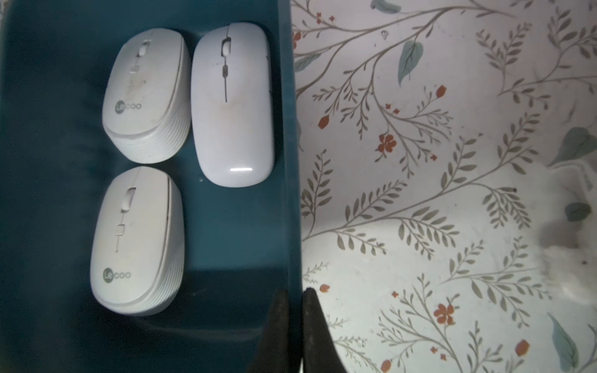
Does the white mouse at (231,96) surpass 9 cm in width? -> no
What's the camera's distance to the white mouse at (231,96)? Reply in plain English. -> The white mouse at (231,96) appears at a camera distance of 13.3 cm.
